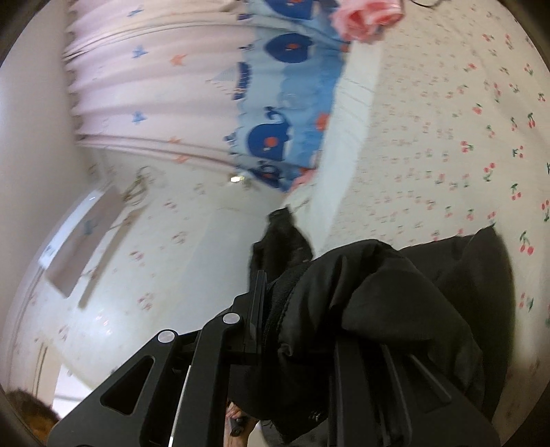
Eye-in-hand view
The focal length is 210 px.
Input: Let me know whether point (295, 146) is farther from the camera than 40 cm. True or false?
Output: true
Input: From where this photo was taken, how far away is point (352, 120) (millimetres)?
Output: about 619 mm
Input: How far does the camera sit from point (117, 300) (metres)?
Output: about 1.044 m
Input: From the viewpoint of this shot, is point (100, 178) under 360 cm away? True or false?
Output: true
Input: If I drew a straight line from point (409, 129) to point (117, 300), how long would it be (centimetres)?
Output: about 163.2 cm
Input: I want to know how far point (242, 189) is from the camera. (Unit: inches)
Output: about 59.4 in
